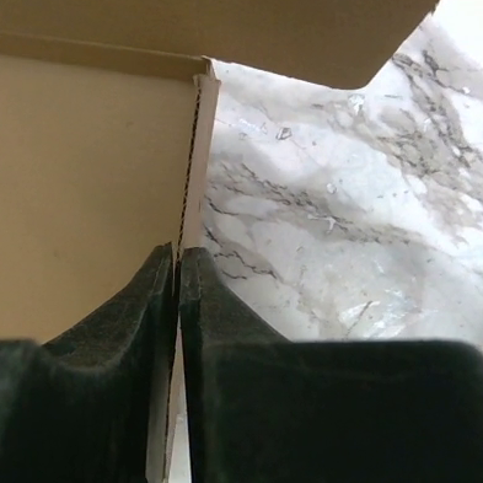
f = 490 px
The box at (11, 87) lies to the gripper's left.
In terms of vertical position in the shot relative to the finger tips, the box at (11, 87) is further up.
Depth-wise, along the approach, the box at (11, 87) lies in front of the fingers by 12 cm.
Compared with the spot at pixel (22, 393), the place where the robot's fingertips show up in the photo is higher.
